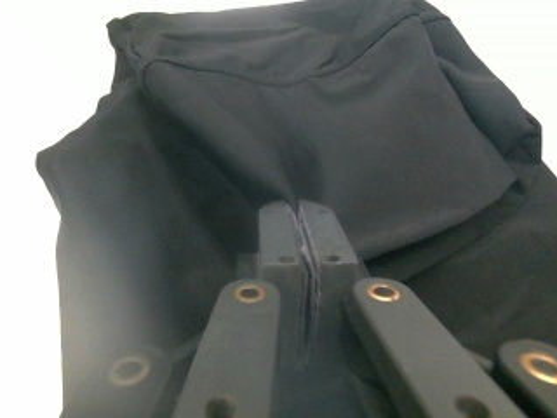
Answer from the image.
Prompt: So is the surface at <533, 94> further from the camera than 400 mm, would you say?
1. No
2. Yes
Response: 1.

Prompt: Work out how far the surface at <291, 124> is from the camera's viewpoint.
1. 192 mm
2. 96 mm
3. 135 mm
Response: 1.

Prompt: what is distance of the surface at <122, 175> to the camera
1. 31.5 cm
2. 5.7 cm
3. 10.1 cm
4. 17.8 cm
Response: 4.

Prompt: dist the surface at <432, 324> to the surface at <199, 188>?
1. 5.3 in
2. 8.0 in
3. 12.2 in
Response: 1.

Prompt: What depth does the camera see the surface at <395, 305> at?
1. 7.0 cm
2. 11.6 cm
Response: 1.

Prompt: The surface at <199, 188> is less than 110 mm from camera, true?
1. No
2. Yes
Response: 1.

